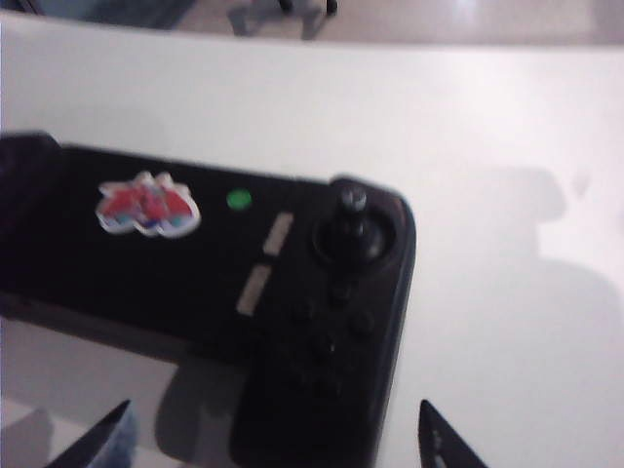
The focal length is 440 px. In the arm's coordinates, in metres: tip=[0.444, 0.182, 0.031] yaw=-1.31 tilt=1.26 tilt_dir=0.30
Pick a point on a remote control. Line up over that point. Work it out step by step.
Remote control: at (283, 275)
Where the gripper would land: (295, 442)
Error right in the image ~ -0.006 m
Error up in the image ~ 0.051 m
Image right, in the arm's axes = (cos(yaw), sin(yaw)) = (cos(-1.31), sin(-1.31)) = (0.258, -0.966)
Image up, in the arm's axes = (-sin(yaw), cos(yaw)) = (0.966, 0.258)
Move = error right * image right + error up * image up = -0.006 * (0.258, -0.966) + 0.051 * (0.966, 0.258) = (0.048, 0.019) m
Target = tip + move = (0.444, 0.182) + (0.048, 0.019) = (0.492, 0.201) m
Length of the move = sqrt(0.048**2 + 0.019**2) = 0.052 m
Lined up already (within 0.02 m)? 0.052 >= 0.02, so no
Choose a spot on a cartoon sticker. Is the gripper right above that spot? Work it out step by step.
Cartoon sticker: at (150, 205)
Where the gripper would land: (295, 442)
Error right in the image ~ -0.067 m
Error up in the image ~ 0.094 m
Image right, in the arm's axes = (cos(yaw), sin(yaw)) = (cos(-1.31), sin(-1.31)) = (0.258, -0.966)
Image up, in the arm's axes = (-sin(yaw), cos(yaw)) = (0.966, 0.258)
Move = error right * image right + error up * image up = -0.067 * (0.258, -0.966) + 0.094 * (0.966, 0.258) = (0.074, 0.089) m
Target = tip + move = (0.444, 0.182) + (0.074, 0.089) = (0.518, 0.271) m
Length of the move = sqrt(0.074**2 + 0.089**2) = 0.116 m
Lined up (within 0.02 m)? 0.116 >= 0.02, so no
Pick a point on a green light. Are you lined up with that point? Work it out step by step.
Green light: at (239, 199)
Where the gripper would land: (295, 442)
Error right in the image ~ -0.030 m
Error up in the image ~ 0.095 m
Image right, in the arm's axes = (cos(yaw), sin(yaw)) = (cos(-1.31), sin(-1.31)) = (0.258, -0.966)
Image up, in the arm's axes = (-sin(yaw), cos(yaw)) = (0.966, 0.258)
Move = error right * image right + error up * image up = -0.030 * (0.258, -0.966) + 0.095 * (0.966, 0.258) = (0.084, 0.053) m
Target = tip + move = (0.444, 0.182) + (0.084, 0.053) = (0.528, 0.235) m
Length of the move = sqrt(0.084**2 + 0.053**2) = 0.099 m
Lined up (within 0.02 m)? 0.099 >= 0.02, so no
